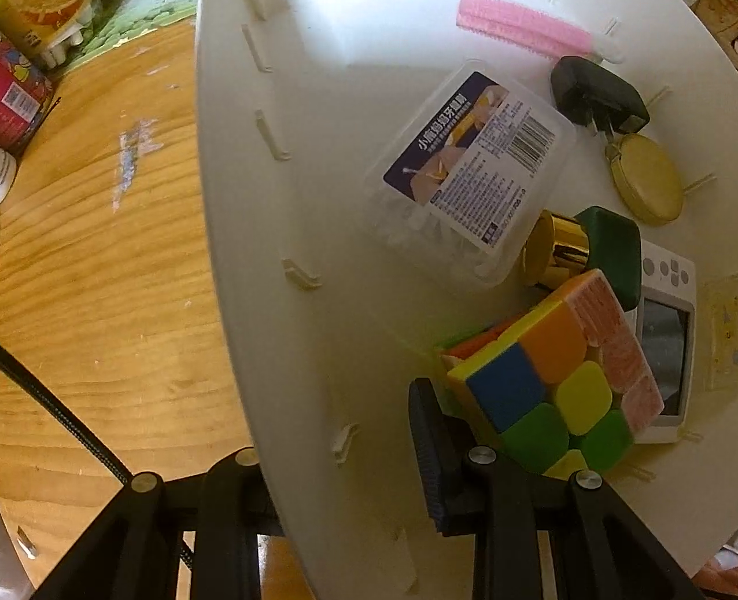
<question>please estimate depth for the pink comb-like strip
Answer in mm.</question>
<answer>143</answer>
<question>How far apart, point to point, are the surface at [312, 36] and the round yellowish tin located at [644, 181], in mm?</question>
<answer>197</answer>
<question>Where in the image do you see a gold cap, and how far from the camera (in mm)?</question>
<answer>[555, 249], 111 millimetres</answer>
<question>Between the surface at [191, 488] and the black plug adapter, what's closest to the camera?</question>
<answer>surface at [191, 488]</answer>
